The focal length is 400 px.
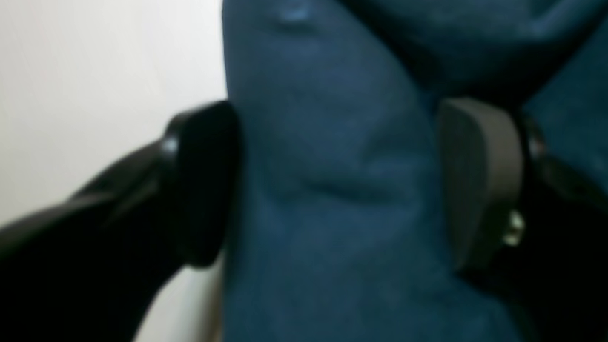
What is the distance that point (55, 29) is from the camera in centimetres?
13.3

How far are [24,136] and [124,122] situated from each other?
0.032 m

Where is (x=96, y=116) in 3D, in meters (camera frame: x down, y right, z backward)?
(-0.017, -0.063, -0.129)

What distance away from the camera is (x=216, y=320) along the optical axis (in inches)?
4.81

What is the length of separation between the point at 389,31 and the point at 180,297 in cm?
9.6

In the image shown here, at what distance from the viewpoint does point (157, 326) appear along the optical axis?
4.90 inches

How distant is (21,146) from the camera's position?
0.432 ft

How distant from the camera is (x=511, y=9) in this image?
93mm

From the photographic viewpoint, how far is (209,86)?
125mm

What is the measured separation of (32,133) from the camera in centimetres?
13.1

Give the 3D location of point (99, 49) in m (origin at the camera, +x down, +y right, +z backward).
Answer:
(-0.038, -0.063, -0.130)

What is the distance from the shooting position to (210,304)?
12.3cm

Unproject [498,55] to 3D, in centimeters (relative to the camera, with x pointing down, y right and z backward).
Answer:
(-2.9, 4.9, -9.7)

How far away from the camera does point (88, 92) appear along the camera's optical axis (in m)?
0.129
